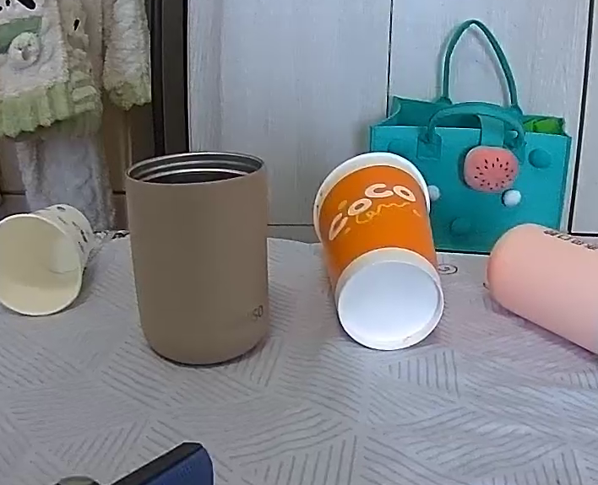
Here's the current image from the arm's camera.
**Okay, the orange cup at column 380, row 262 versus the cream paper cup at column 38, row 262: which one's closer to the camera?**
the orange cup

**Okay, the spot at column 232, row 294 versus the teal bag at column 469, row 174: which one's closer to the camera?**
the spot at column 232, row 294

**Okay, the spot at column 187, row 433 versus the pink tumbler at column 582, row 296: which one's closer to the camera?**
the spot at column 187, row 433

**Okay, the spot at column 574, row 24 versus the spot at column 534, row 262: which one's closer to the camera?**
the spot at column 534, row 262

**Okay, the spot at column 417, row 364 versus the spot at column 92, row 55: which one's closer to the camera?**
the spot at column 417, row 364

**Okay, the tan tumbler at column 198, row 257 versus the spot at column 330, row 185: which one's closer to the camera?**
the tan tumbler at column 198, row 257

